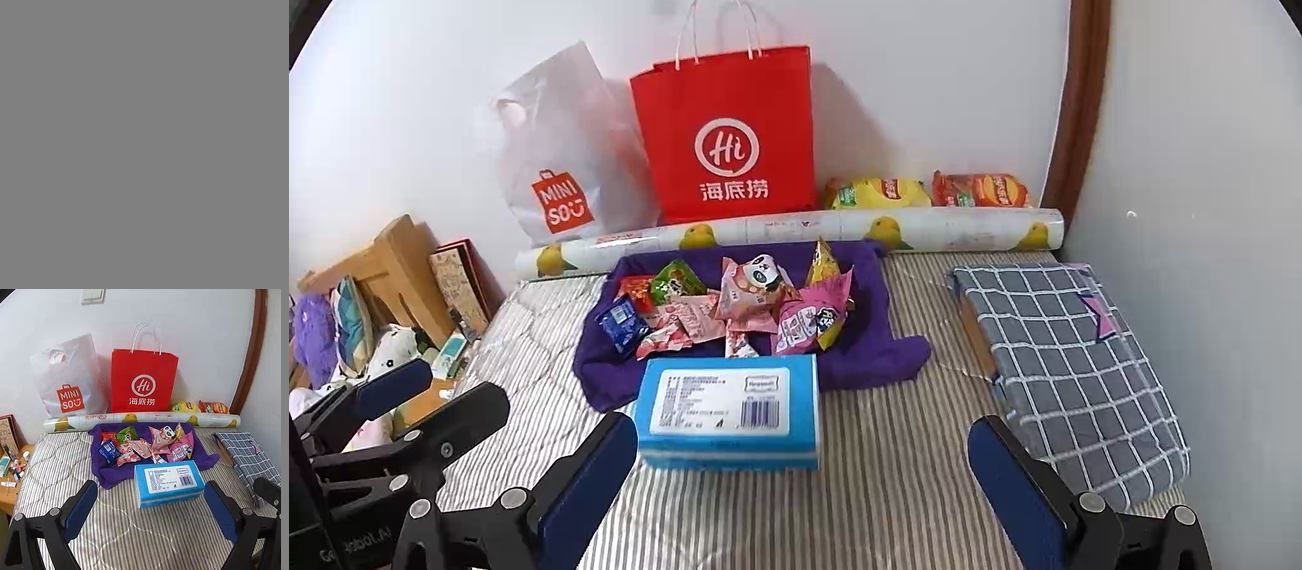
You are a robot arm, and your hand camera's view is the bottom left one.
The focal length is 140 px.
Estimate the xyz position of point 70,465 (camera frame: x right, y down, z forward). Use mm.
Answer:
(-208, 103, 380)

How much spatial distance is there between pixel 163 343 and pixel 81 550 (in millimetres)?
719

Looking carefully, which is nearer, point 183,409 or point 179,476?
point 179,476

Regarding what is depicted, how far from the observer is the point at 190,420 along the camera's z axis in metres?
0.547

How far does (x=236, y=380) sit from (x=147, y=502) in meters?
0.797

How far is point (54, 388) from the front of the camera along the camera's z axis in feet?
1.364

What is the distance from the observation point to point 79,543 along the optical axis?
0.691ft

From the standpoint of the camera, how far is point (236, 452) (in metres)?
0.420

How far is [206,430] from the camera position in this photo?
0.590m

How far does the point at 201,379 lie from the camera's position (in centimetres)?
63.9

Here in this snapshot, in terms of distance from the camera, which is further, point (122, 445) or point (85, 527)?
point (122, 445)

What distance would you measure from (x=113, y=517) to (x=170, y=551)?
147 millimetres

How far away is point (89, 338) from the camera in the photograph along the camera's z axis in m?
0.366

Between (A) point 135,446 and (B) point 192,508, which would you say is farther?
(A) point 135,446

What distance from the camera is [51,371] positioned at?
1.209 feet

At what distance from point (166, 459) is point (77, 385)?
1.215ft

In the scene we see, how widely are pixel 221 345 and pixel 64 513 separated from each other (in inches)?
31.11

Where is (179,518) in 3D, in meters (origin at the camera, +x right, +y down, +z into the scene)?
(0.089, 0.205, 0.278)

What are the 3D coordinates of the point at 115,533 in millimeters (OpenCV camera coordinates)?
(-58, 217, 243)

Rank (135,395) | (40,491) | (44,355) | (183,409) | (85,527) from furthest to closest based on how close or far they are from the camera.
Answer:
(183,409), (135,395), (44,355), (40,491), (85,527)

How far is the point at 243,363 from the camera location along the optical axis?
591 mm

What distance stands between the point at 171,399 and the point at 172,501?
0.501 meters

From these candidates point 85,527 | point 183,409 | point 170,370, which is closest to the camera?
point 85,527
